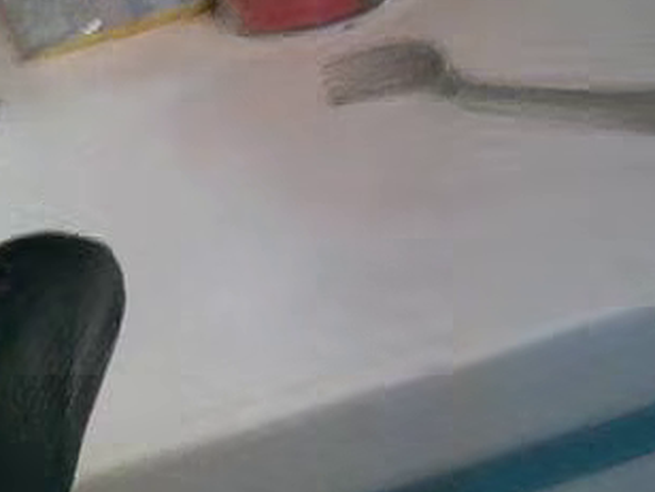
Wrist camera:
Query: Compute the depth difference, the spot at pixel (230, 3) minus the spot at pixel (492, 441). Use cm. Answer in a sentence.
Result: It's 28.1 centimeters farther away.
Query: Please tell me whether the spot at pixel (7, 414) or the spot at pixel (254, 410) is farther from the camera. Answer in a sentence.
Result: That would be the spot at pixel (254, 410).
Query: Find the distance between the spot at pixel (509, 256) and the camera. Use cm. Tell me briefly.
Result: Looks like 25.1 centimeters.
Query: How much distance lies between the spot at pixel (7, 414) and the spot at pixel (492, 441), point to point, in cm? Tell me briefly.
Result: Looks like 17.5 centimeters.
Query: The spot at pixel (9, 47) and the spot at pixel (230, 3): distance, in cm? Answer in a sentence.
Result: It's about 19.6 centimeters.
